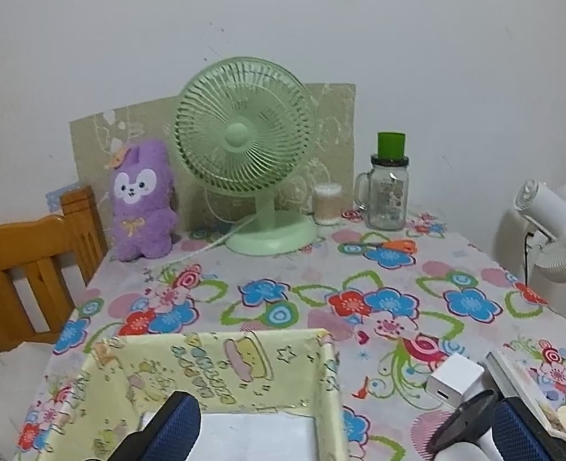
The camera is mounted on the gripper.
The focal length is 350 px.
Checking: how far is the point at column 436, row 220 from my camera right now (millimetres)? Relative to the camera, the point at column 436, row 220 sits at a depth of 695 mm.
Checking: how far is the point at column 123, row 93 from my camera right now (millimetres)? Relative to the camera, the point at column 123, row 93 sits at a depth of 617 mm.
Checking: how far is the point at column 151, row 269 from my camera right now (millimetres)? Relative to the camera, the point at column 151, row 269 sits at a depth of 585 mm.
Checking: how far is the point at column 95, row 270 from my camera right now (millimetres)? Relative to the camera, the point at column 95, row 270 sits at a depth of 682 mm.
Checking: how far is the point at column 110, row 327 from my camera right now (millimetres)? Relative to the camera, the point at column 110, row 327 sits at a depth of 439 mm.
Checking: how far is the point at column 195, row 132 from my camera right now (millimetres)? Relative to the camera, the point at column 195, row 132 sits at a depth of 497 mm.
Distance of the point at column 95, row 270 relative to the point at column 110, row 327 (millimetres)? As the crow flies, the point at column 110, row 327 to the point at column 95, row 270 is 297 mm.
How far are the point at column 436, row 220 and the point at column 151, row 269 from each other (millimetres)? The vector from the point at column 436, row 220 to the point at column 151, row 269 has a length of 570 mm.
